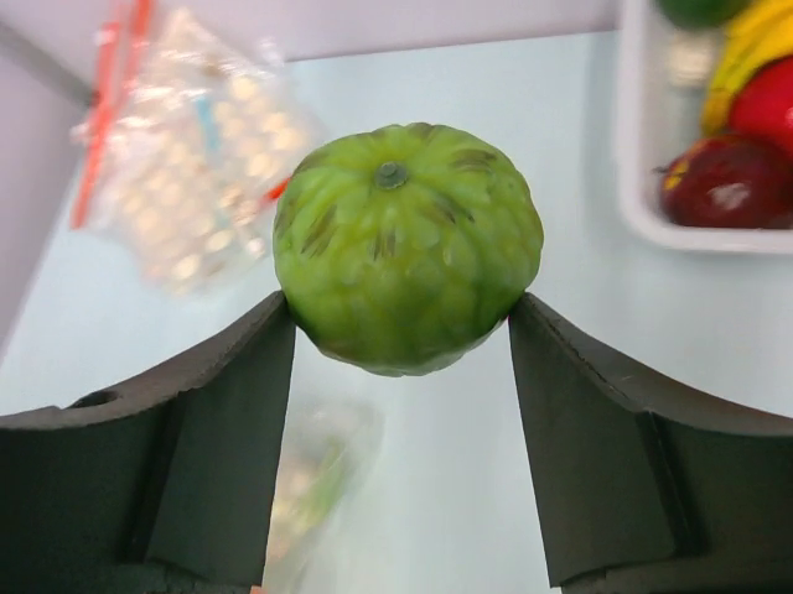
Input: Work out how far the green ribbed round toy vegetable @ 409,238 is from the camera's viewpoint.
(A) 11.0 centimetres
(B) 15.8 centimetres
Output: (A) 11.0 centimetres
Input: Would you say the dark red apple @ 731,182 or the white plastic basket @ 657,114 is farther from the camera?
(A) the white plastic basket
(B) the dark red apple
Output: (A) the white plastic basket
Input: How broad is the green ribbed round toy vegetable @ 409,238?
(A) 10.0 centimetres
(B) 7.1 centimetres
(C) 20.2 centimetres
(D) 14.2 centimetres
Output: (B) 7.1 centimetres
